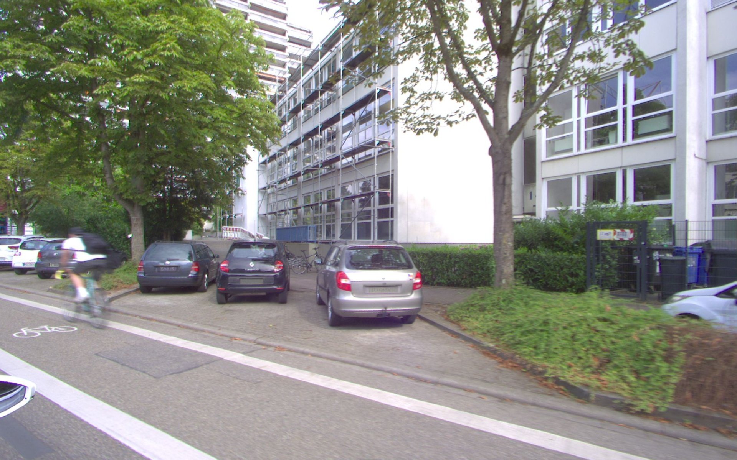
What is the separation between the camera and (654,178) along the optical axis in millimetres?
17531

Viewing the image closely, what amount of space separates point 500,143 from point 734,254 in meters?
6.15

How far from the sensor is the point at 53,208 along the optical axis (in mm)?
26160

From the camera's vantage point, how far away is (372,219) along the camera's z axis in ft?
56.6

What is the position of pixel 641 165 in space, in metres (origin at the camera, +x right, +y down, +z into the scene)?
(10.21, -2.60, 14.10)

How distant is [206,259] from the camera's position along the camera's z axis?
11.3m

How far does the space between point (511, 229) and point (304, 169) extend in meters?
19.5

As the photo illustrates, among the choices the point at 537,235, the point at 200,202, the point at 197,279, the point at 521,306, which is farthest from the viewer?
the point at 200,202

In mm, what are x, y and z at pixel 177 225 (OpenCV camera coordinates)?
(-10364, -580, 20436)

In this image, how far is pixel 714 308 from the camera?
497cm

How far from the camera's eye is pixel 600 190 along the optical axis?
2007cm

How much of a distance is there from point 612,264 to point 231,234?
2608 cm

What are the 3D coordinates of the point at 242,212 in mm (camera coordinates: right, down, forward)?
(-10860, -2005, 32284)

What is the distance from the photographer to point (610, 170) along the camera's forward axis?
49.4 feet

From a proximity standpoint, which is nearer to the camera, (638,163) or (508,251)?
(508,251)

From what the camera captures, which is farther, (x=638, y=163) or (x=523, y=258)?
(x=638, y=163)

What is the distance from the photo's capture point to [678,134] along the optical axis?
42.9 ft

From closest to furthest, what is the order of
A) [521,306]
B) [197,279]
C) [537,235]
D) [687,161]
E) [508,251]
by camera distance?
[521,306] → [508,251] → [197,279] → [537,235] → [687,161]

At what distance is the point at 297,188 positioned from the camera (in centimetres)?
2551

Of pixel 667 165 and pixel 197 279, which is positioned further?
pixel 667 165

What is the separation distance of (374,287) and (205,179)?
56.6ft

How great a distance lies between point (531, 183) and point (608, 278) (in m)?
11.9

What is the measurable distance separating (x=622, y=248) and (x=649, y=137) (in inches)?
225
